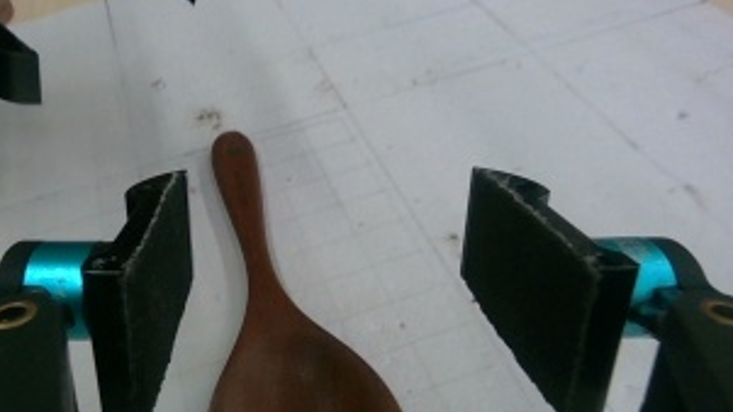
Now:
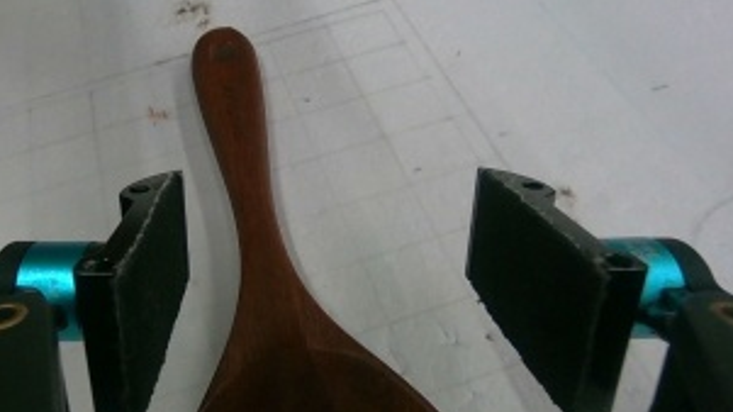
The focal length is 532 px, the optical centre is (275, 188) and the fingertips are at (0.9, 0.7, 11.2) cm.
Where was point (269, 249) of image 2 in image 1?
[265, 274]
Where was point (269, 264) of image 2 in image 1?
[265, 282]
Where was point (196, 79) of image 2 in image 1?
[214, 166]
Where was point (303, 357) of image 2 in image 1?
[286, 338]
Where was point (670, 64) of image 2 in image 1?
[526, 153]
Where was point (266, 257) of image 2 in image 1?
[263, 278]
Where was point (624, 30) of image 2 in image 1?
[498, 131]
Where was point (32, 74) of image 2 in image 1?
[97, 161]
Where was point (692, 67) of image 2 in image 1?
[539, 155]
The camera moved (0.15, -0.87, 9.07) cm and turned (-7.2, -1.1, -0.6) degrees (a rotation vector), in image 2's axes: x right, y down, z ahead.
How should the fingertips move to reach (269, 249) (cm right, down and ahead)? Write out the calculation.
Same point in image 1: (265, 274)
Lens distortion: small
Corrected for the turn = (265, 274) rotated by (7.2, 1.1, 0.6) degrees = (275, 206)
Parallax in y = 206 - 249 = -43 px
Pixels from centre = 206 - 188 = 18 px
Depth = (focal length * move down - pixels from centre * move ahead) / parallax = (532 * (-0.87) - 18 * 9.07) / (-43) = (-462.84 - 163.26) / (-43) = -626.1 / (-43) = 14.6 cm
Right of the camera = (x - centre x) * depth / focal length = (269 - 275) * 14.6 / 532 = -0.2 cm
Down from the camera = (y - centre y) * depth / focal length = (249 - 188) * 14.6 / 532 = 1.7 cm
Offset = (right, down, depth) - fingertips = (-0.2, 1.7, 14.6) - (0.9, 0.7, 11.2) = (-1.1, 1.0, 3.4) cm
Would closing now pinch that exact spot? no
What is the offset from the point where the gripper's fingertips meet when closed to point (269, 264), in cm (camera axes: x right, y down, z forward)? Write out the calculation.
Same point in image 1: (265, 282)
Lens distortion: small
Corrected for the turn = (265, 282) rotated by (7.2, 1.1, 0.6) degrees = (275, 214)
Parallax in y = 214 - 264 = -50 px
Pixels from centre = 214 - 188 = 26 px
Depth = (focal length * move down - pixels from centre * move ahead) / parallax = (532 * (-0.87) - 26 * 9.07) / (-50) = (-462.84 - 235.82) / (-50) = -698.66 / (-50) = 14.0 cm
Right of the camera = (x - centre x) * depth / focal length = (269 - 275) * 14.0 / 532 = -0.2 cm
Down from the camera = (y - centre y) * depth / focal length = (264 - 188) * 14.0 / 532 = 2.0 cm
Offset = (right, down, depth) - fingertips = (-0.2, 2.0, 14.0) - (0.9, 0.7, 11.2) = (-1.1, 1.3, 2.8) cm
Would closing now pinch that exact spot? no
